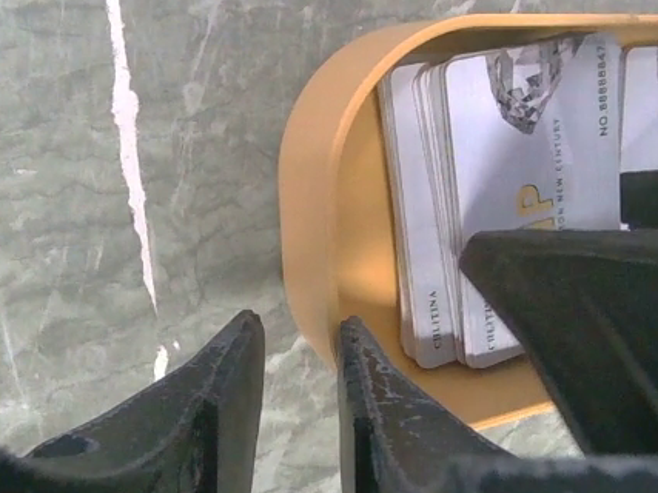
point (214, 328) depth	7 inches
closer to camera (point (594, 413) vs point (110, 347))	point (594, 413)
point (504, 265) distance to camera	6 inches
